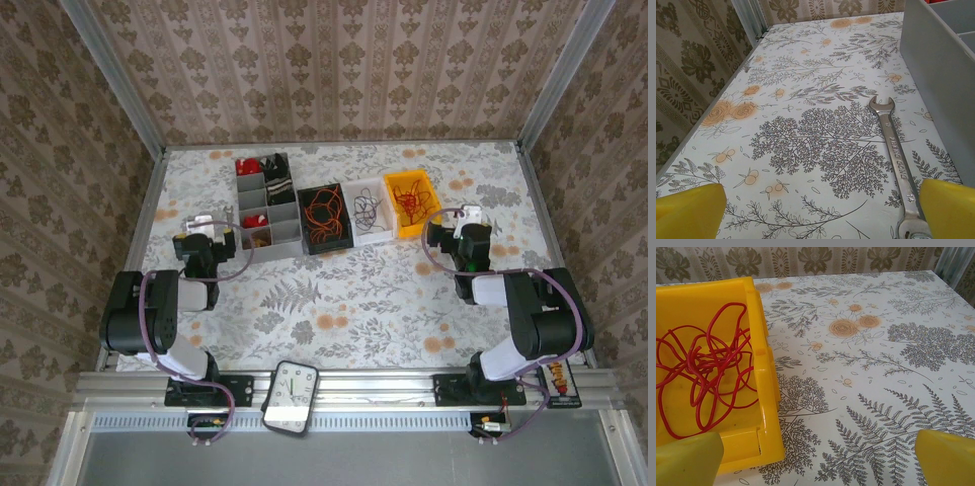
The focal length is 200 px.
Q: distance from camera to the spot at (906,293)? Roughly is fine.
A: 33 cm.
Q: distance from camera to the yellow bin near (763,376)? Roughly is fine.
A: 12 cm.
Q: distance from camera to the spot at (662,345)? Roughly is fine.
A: 21 cm.
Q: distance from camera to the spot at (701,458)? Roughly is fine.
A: 8 cm.
